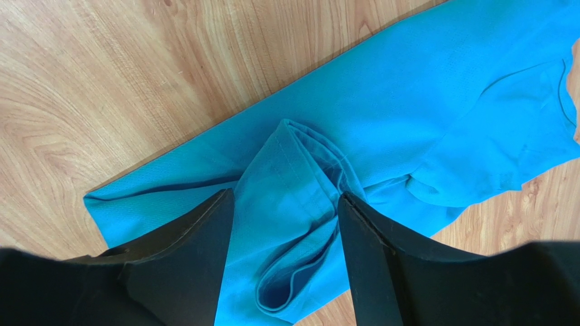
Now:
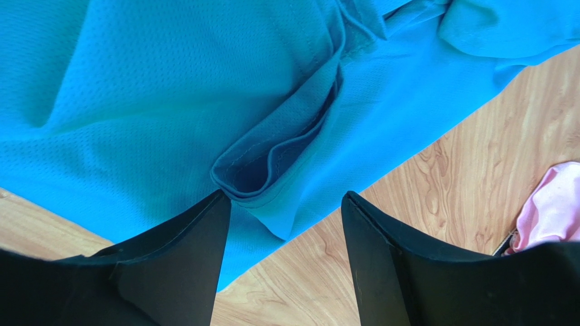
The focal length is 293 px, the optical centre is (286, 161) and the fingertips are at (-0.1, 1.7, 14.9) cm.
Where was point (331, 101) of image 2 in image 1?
[331, 241]
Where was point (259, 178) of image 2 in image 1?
[283, 293]
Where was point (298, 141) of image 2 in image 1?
[311, 267]
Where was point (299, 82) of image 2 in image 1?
[311, 229]
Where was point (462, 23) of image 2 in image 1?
[419, 188]
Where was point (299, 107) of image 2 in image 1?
[309, 246]
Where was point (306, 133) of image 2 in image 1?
[316, 261]
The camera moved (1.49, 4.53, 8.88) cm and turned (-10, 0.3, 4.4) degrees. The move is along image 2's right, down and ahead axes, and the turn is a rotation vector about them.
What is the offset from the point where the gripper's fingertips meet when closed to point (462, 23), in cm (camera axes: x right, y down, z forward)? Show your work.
Match in image 1: (419, 188)
Lens distortion: small
Corrected for the turn = (419, 188) rotated by (10, -0.3, -4.4) degrees = (417, 127)
Shift in y = 127 - 23 = 104 px
Pixels from centre = 127 - 161 = -34 px
Depth = (focal length × move down - pixels from centre × move ahead) / shift = (293 × 4.53 - (-34) × 8.88) / 104 = (1327.29 - (-301.92)) / 104 = 1629.21 / 104 = 15.7 cm
Right of the camera ≈ 9.6 cm
Down from the camera ≈ -7.5 cm
Offset = (right, down, depth) - fingertips = (9.6, -7.5, 15.7) - (-0.1, 1.7, 14.9) = (9.7, -9.2, 0.8) cm
Is that point where the fingertips would close? no
